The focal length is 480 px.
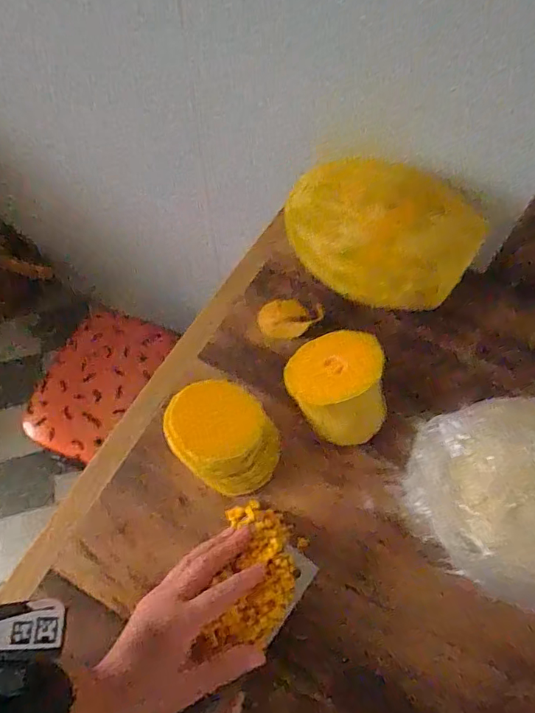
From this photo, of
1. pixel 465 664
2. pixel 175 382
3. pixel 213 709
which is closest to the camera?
pixel 213 709

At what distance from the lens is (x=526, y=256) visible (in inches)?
22.31

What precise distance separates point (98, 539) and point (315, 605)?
0.206 metres

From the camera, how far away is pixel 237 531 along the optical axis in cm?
41.0

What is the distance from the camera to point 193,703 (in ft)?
1.118

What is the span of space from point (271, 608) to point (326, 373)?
0.210 meters

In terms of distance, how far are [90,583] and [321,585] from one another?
207 mm

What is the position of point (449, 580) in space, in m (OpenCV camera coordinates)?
(0.164, 0.202, 0.431)

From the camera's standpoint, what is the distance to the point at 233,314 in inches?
21.60

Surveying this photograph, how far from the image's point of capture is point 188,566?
1.267 ft

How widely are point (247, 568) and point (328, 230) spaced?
31.5cm

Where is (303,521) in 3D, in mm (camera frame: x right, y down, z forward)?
(35, 156, 452)

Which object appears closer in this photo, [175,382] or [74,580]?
[74,580]

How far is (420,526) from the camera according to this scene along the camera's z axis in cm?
44.2

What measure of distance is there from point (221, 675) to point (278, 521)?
0.129m

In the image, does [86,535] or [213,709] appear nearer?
[213,709]

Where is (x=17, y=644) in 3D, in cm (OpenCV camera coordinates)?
(-15.3, 17.6, 29.2)

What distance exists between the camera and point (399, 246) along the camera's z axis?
0.446 meters

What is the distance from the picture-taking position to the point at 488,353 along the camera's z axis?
0.539 m

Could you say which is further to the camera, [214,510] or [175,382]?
[175,382]

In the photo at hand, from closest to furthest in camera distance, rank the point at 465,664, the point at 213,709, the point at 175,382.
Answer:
the point at 213,709 → the point at 465,664 → the point at 175,382

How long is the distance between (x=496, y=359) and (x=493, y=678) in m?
0.308

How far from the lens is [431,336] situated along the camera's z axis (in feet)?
1.740
